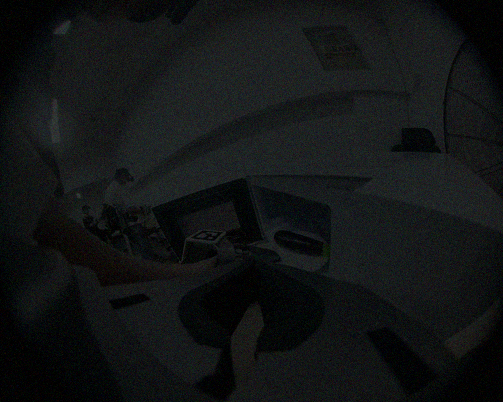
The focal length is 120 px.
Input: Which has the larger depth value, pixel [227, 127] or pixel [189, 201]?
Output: pixel [227, 127]
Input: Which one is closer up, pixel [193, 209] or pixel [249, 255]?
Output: pixel [249, 255]
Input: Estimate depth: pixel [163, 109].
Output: 1191 mm
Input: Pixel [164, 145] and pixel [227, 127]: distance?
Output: 1016 mm
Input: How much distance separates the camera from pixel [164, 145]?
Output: 1391 mm
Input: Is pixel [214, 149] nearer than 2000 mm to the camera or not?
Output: yes
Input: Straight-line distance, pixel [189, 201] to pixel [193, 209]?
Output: 32 mm
